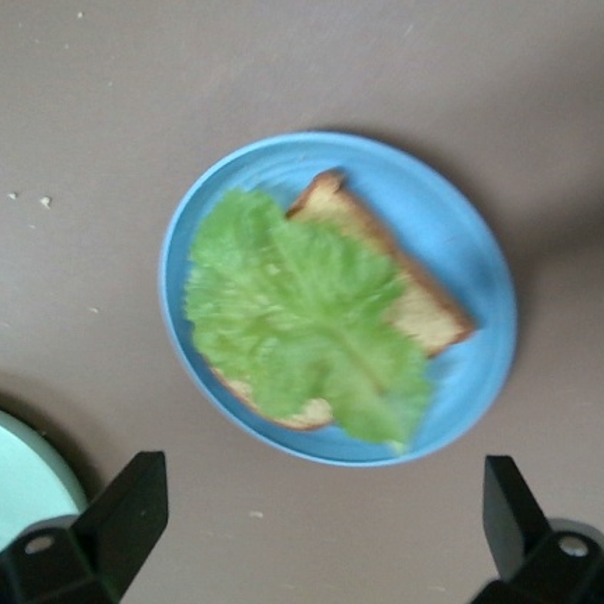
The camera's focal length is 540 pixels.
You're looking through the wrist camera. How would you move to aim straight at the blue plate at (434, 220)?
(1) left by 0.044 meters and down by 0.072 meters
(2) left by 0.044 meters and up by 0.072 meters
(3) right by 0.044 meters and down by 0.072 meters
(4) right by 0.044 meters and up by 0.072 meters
4
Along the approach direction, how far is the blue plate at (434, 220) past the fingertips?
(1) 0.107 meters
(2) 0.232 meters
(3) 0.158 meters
1
